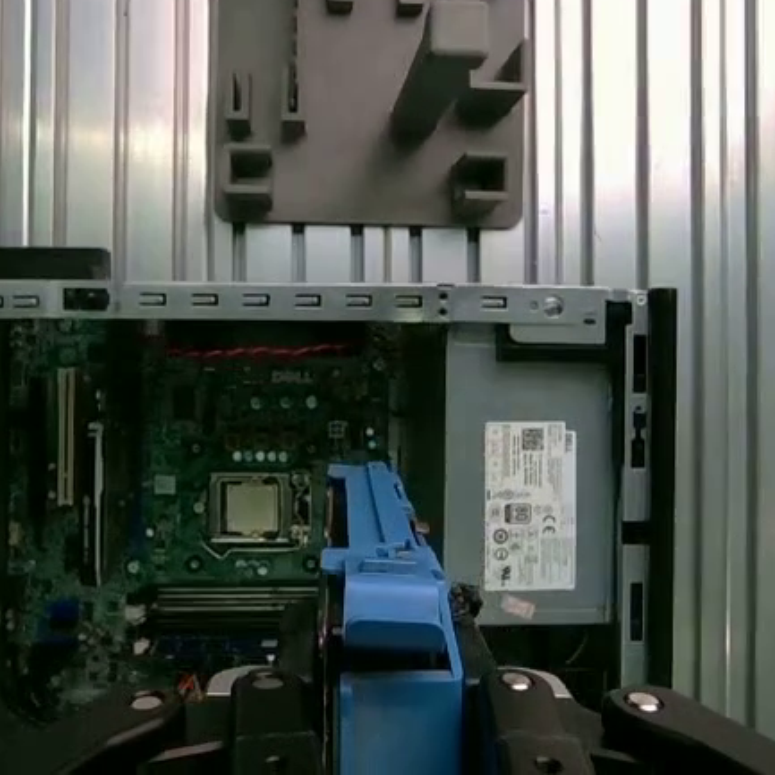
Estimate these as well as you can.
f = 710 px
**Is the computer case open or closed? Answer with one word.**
Open

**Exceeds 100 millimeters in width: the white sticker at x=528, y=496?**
No.

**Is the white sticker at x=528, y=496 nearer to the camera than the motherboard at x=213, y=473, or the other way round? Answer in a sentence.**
That would be the white sticker.

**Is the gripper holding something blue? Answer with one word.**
Yes

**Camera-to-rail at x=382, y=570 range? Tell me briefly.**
Estimated at 141 millimeters.

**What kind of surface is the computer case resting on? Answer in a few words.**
A grooved, silver metal surface

